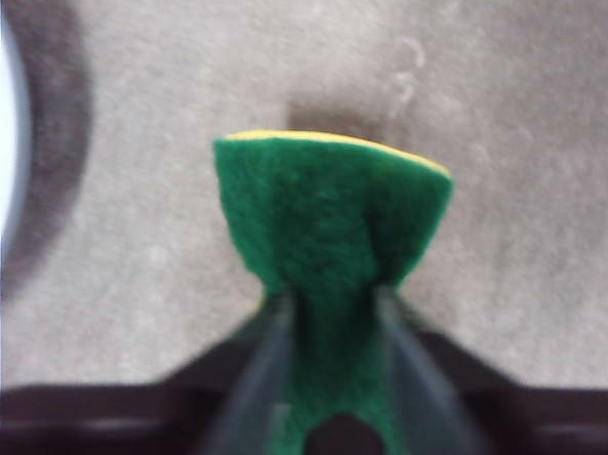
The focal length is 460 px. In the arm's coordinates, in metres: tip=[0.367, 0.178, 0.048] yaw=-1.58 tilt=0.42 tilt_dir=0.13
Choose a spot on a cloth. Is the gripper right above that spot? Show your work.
Cloth: at (329, 210)
Going straight down, the gripper lands at: (335, 296)
Offset right in the picture ≈ -0.001 m
Offset up in the picture ≈ 0.025 m
Picture right, in the arm's axes = (cos(yaw), sin(yaw)) = (cos(-1.58), sin(-1.58)) = (-0.009, -1.000)
Picture up, in the arm's axes = (-sin(yaw), cos(yaw)) = (1.000, -0.009)
Move = offset right × picture right + offset up × picture up = -0.001 × (-0.009, -1.000) + 0.025 × (1.000, -0.009) = (0.025, 0.001) m
New position = tip + move = (0.367, 0.178) + (0.025, 0.001) = (0.392, 0.179) m
Length of the move = √(0.025² + 0.001²) = 0.025 m
Lined up (within 0.02 m)? 0.025 ≥ 0.02, so no
